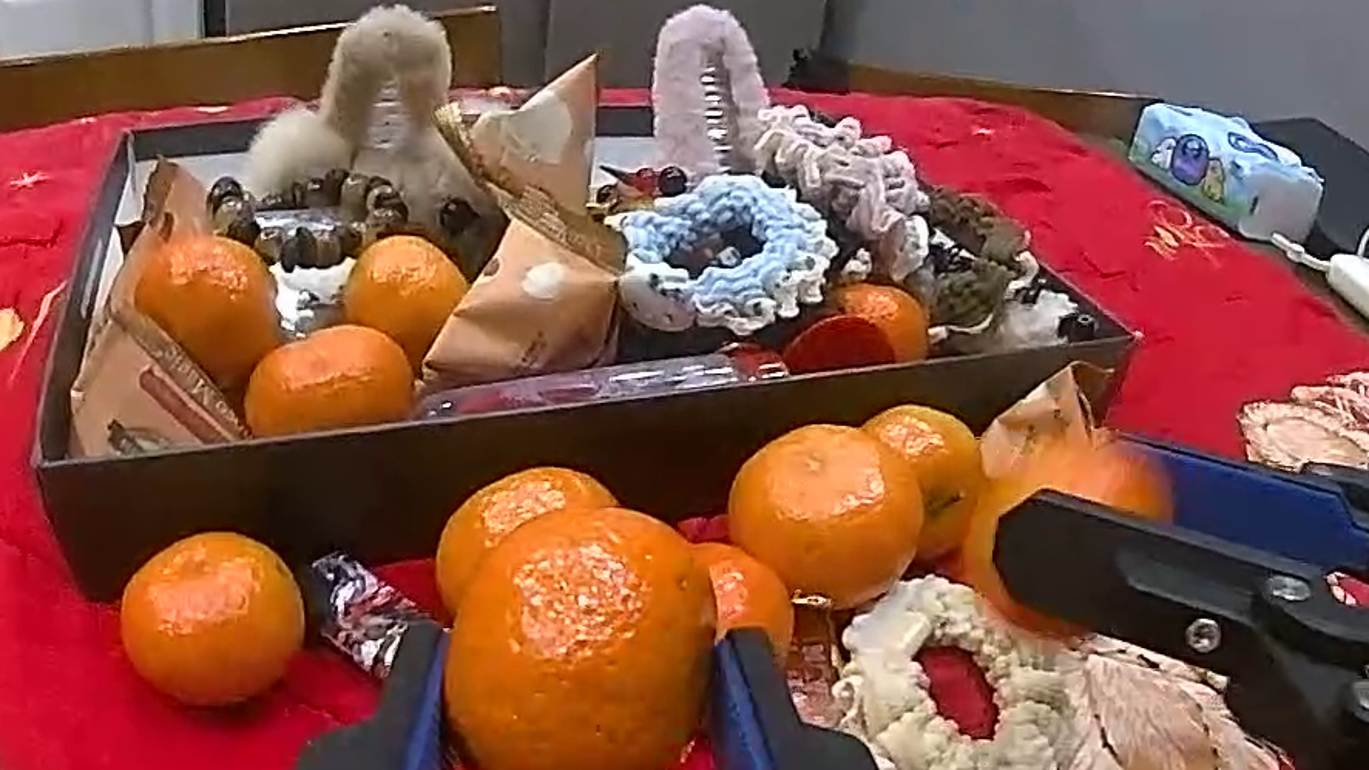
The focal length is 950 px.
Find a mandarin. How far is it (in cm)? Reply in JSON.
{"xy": [579, 655], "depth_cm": 10.1}
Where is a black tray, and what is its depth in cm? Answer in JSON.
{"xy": [585, 449], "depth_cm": 21.2}
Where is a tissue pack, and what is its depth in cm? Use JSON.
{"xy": [1218, 165], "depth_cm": 55.0}
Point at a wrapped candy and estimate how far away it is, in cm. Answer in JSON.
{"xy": [363, 613], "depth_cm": 18.8}
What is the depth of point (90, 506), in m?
0.177
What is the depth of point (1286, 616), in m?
0.092
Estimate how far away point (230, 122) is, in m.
0.338
